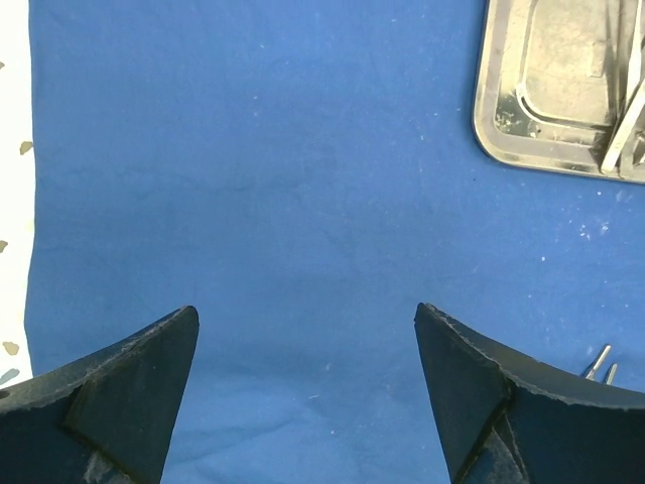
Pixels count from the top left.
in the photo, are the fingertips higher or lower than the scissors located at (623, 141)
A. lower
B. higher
A. lower

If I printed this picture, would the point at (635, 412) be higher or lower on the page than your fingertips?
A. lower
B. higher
A. lower

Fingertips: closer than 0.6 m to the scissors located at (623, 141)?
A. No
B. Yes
B. Yes

